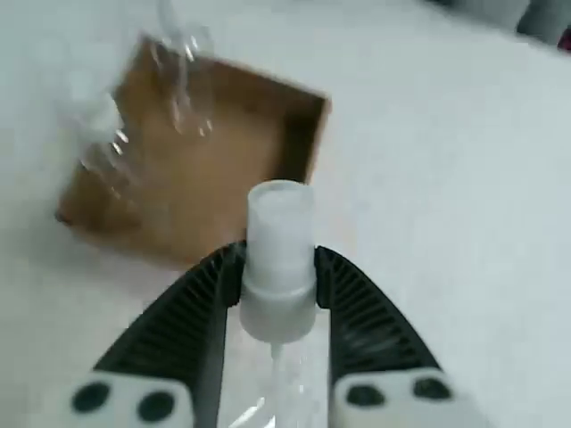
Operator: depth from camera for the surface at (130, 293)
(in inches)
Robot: 12.0 inches
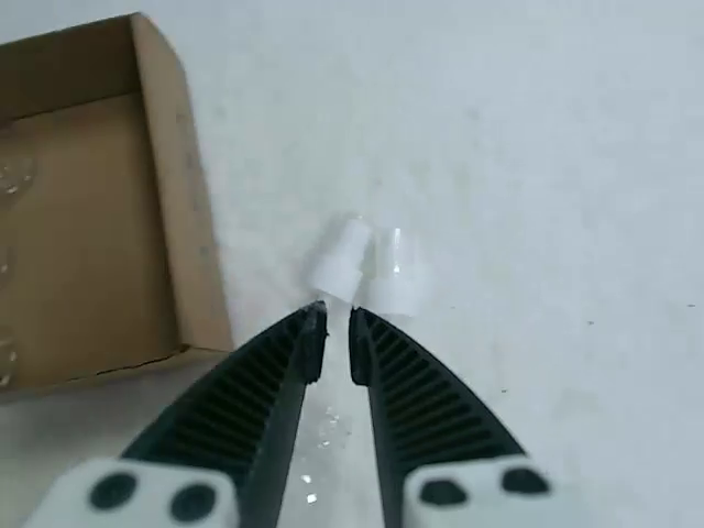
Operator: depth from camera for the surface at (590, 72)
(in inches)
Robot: 10.3 inches
